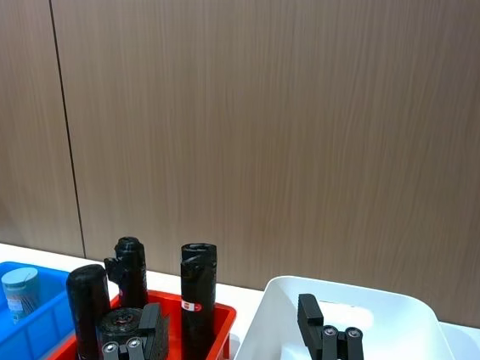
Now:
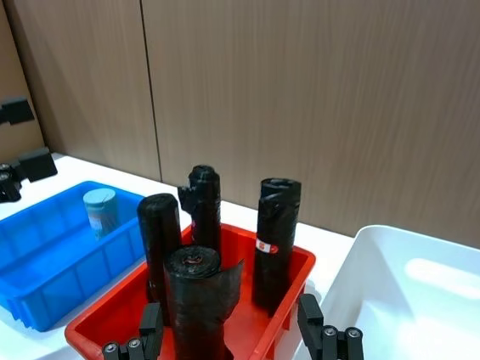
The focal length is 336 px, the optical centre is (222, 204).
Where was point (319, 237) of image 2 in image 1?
[239, 294]
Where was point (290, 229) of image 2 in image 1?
[210, 287]
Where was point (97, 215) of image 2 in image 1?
[17, 295]
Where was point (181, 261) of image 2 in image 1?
[112, 322]
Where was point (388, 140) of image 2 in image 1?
[285, 205]
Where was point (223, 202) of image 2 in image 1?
[148, 271]
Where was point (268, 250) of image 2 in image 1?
[192, 308]
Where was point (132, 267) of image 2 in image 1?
[59, 344]
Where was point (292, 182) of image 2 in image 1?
[209, 245]
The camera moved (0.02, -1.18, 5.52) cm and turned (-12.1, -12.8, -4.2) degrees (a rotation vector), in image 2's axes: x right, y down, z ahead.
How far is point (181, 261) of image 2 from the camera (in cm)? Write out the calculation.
Same point in image 1: (112, 322)
Lens distortion: small
Corrected for the turn = (112, 322) rotated by (12.1, 12.8, 4.2) degrees = (189, 238)
Disparity in y = 238 - 261 = -23 px
Pixels from centre = 238 - 204 = 34 px
Depth = (focal length · move down - pixels from centre · move ahead) / disparity = (336 · (-1.18) - 34 · 5.52) / (-23) = (-396.48 - 187.68) / (-23) = -584.16 / (-23) = 25.4 cm
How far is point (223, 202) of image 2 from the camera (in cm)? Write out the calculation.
Same point in image 1: (148, 271)
Lens distortion: small
Corrected for the turn = (148, 271) rotated by (12.1, 12.8, 4.2) degrees = (223, 196)
Disparity in y = 196 - 202 = -6 px, too small to triangulate
Estimated depth ≈ 67.3 cm
